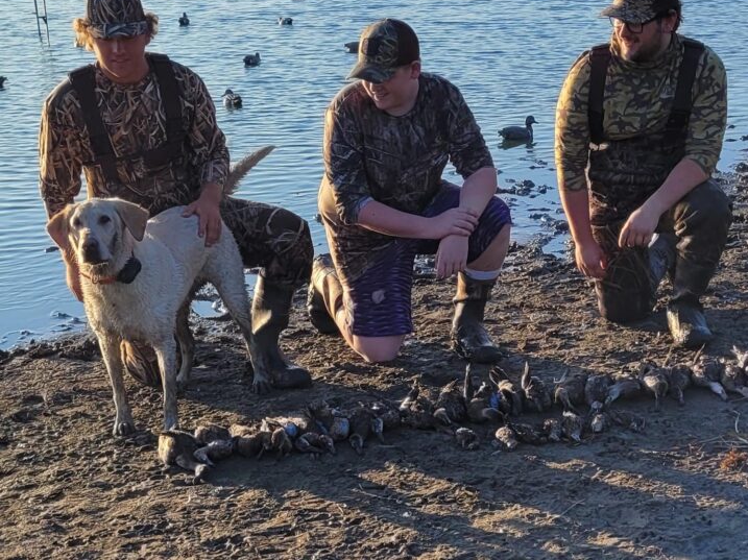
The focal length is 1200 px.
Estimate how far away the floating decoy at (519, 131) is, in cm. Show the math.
Edge pixels: (499, 136), (535, 119)
Physical size ~ 37.4 cm
Size in the image = sqrt((535 - 499)**2 + (136 - 119)**2) = 40 px
Distance = focal length * physical size / size in the image = 1200 * 37.4 / 40 = 1122.0 cm
